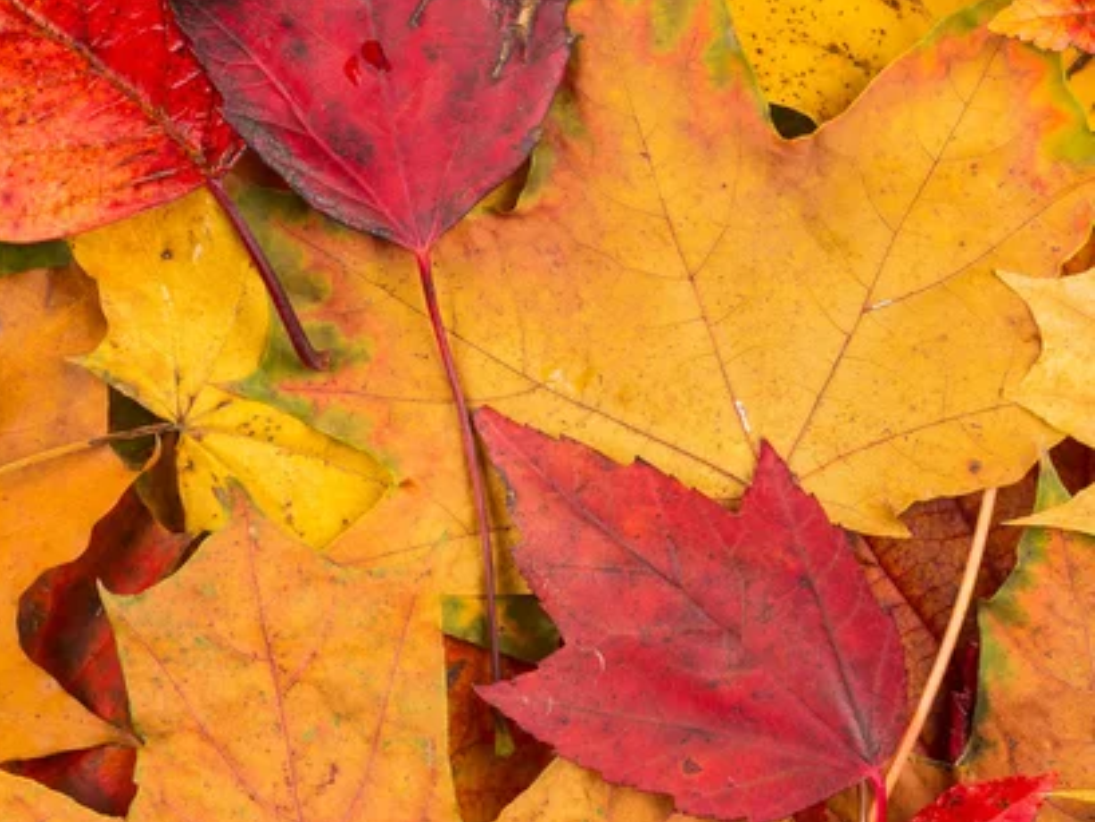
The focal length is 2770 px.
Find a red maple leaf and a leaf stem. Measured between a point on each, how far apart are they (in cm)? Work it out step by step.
Red maple leaf: at (697, 630), depth ≈ 31.1 cm
Leaf stem: at (469, 453), depth ≈ 32.4 cm
Difference across the image ≈ 3.1 cm
Depth difference = 32.4 − 31.1 = 1.3 cm
Straight-line distance = √(difference across the image² + depth difference²) = √(3.1² + 1.3²) = 3.4 cm
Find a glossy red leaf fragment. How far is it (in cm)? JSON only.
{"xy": [373, 14], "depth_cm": 32.2}
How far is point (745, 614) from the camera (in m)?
0.313
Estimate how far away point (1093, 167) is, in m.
0.320
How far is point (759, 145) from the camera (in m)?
0.324
